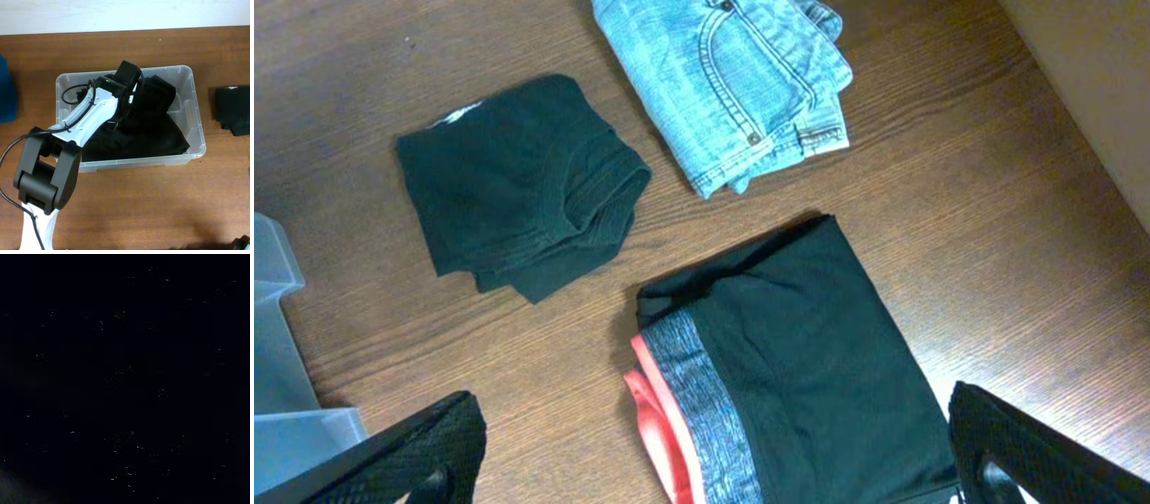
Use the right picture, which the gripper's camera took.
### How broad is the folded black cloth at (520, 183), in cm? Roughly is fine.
I'd say 17 cm.

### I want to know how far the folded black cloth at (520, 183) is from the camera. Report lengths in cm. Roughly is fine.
It's about 34 cm away.

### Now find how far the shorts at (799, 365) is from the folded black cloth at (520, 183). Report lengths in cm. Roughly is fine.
That's roughly 25 cm.

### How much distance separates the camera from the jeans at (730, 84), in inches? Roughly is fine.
I'd say 14 in.

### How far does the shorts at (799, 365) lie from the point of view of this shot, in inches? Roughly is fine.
Its depth is about 13 in.

